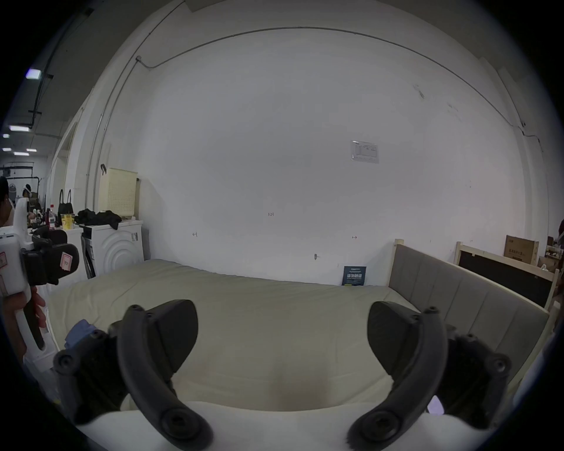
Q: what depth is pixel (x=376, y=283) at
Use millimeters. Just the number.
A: 1129
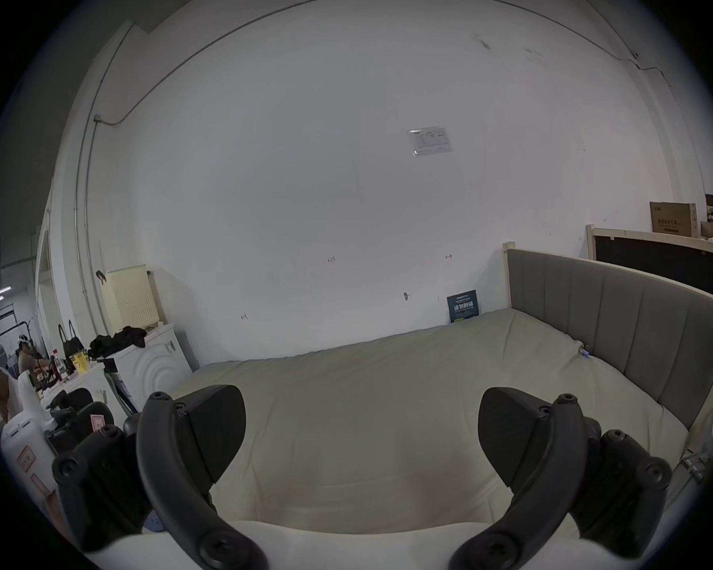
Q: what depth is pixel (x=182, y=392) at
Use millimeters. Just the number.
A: 895
